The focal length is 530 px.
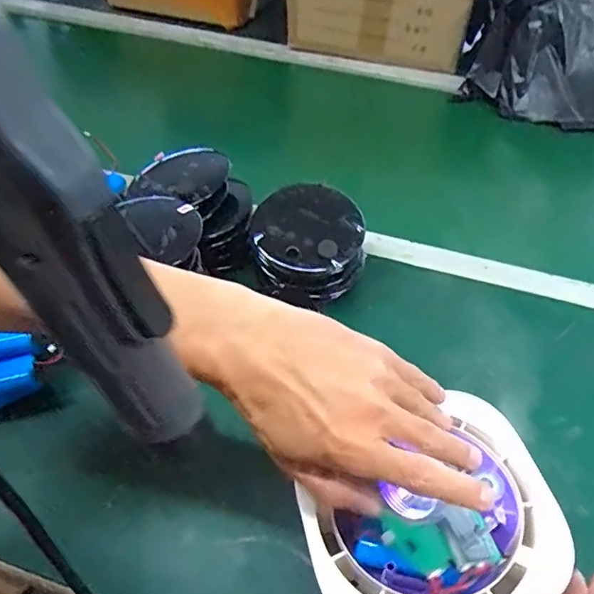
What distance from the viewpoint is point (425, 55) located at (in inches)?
34.99

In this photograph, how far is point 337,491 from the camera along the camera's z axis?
0.835ft

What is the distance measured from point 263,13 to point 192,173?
2.000 ft

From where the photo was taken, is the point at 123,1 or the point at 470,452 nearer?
the point at 470,452

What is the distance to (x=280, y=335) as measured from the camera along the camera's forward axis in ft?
0.877

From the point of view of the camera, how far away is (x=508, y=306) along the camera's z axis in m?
0.515

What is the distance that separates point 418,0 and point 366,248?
48.8 cm

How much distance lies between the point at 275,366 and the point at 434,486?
0.307 ft

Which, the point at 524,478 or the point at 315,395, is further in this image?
the point at 524,478

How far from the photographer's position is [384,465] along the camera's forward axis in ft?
0.766

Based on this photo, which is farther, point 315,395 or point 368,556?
point 368,556

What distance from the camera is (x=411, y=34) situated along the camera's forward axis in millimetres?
879

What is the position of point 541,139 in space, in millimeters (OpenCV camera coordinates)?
(369, -231, 796)

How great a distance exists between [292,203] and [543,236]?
496 millimetres

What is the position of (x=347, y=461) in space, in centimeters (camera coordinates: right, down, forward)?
(2.5, 7.8, 23.9)

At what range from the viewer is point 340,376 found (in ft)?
0.822

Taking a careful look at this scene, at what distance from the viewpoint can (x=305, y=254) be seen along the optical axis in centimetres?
49.3

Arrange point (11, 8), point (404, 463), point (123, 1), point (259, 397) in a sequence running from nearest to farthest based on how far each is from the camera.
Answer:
point (404, 463)
point (259, 397)
point (11, 8)
point (123, 1)

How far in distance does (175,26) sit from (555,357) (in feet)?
2.625

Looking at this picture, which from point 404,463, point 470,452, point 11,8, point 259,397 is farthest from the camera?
point 11,8

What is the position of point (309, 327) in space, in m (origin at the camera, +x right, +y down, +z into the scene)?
(0.008, 0.017, 0.273)

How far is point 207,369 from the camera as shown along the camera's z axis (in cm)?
26.3
